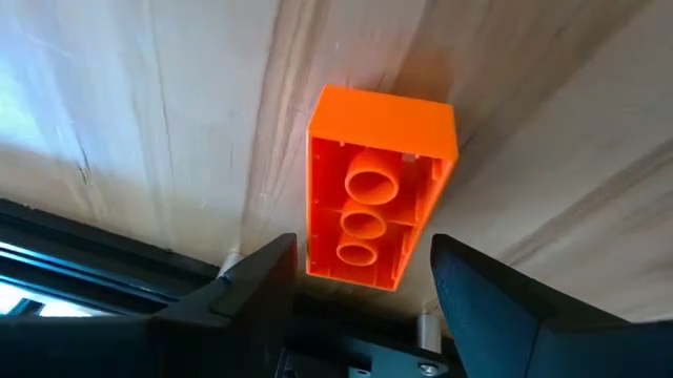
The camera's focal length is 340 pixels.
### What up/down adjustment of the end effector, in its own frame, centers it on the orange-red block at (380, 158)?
3.6 cm up

